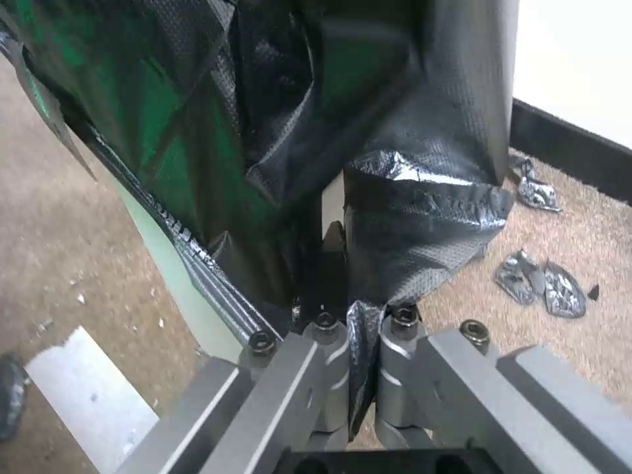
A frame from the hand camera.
Operator: How far is point 515,186 from me, looking through this camera?
Robot: Approximately 0.469 m.
Operator: Now find how far point 163,408 is from point 519,99.
Robot: Close to 0.576 m.
Operator: Give the depth of point 179,385 relative to the camera.
Robot: Its depth is about 0.303 m.
Operator: Which one is more in the foreground, point 163,408 or point 519,99?
Robot: Pretty sure it's point 163,408.
Operator: Which is the more faraway one, point 65,425 or point 20,99?
Robot: That's point 20,99.
